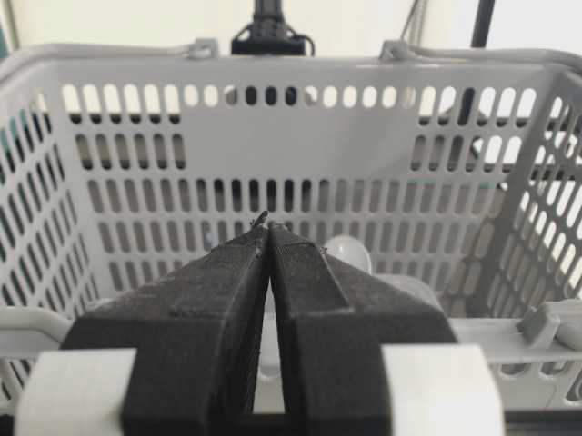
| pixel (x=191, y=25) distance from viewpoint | 1017 mm. |
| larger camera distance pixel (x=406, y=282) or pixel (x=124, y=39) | Pixel (x=124, y=39). |
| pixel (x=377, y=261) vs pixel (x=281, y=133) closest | Pixel (x=281, y=133). |
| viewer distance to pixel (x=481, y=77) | 429 mm. |
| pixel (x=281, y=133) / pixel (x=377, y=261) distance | 165 mm. |
